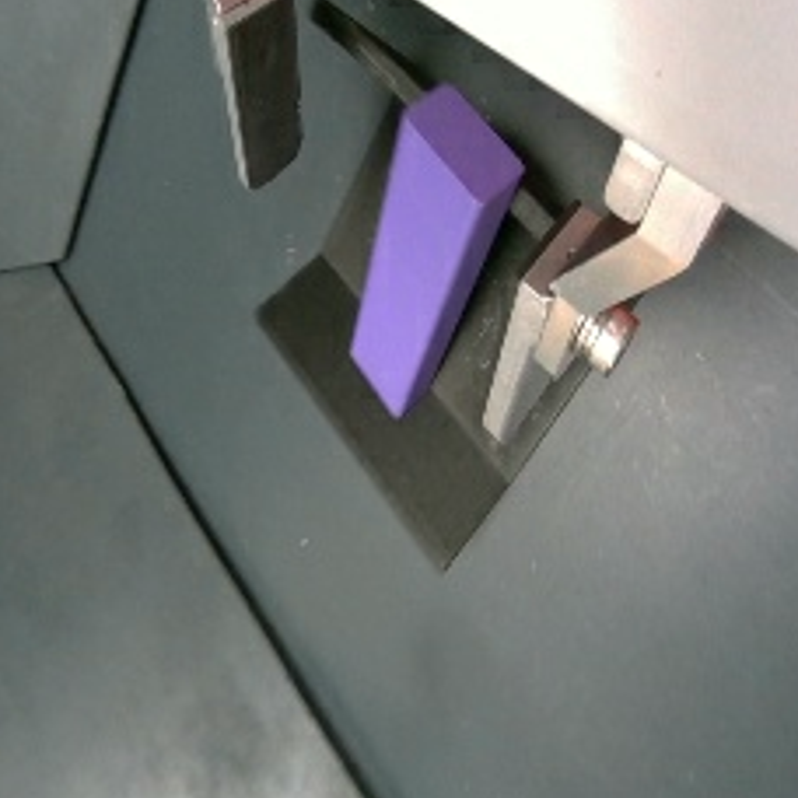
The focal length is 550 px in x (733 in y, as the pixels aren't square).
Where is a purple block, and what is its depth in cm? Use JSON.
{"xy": [453, 180], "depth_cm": 15.1}
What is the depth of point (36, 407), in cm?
35.4
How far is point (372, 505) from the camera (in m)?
0.271
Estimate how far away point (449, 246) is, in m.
0.163
